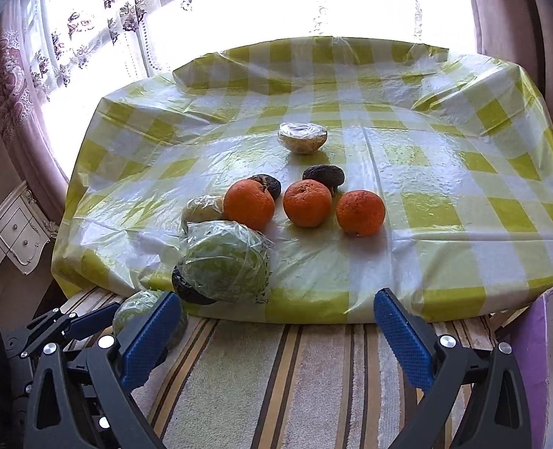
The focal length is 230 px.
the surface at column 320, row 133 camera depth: 276 millimeters
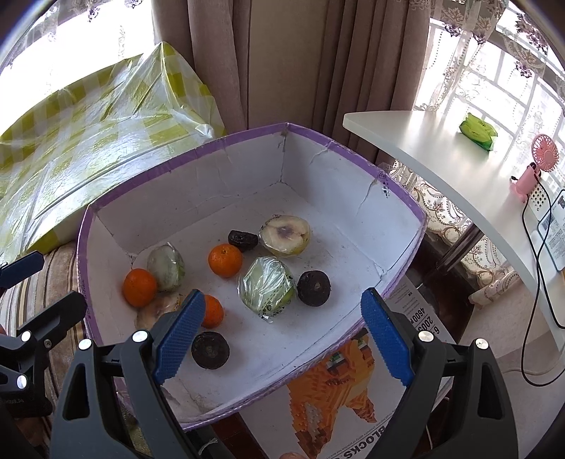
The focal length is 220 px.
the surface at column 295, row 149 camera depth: 316 millimeters
